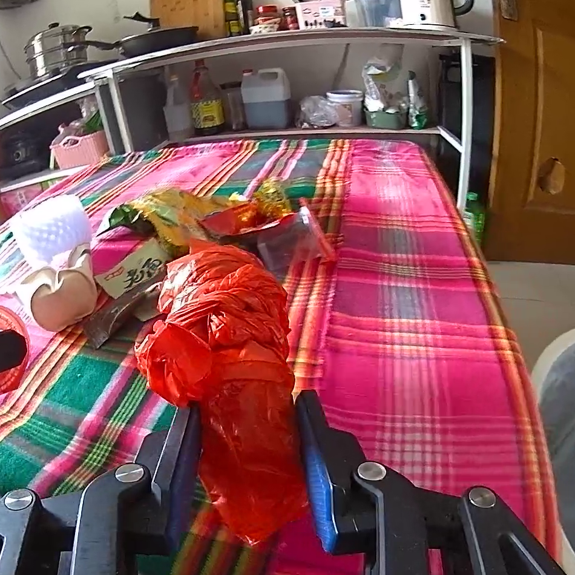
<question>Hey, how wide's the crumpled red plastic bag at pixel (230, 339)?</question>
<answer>38 mm</answer>
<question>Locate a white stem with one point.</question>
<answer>I can't tell, because I don't see any white stem.</answer>
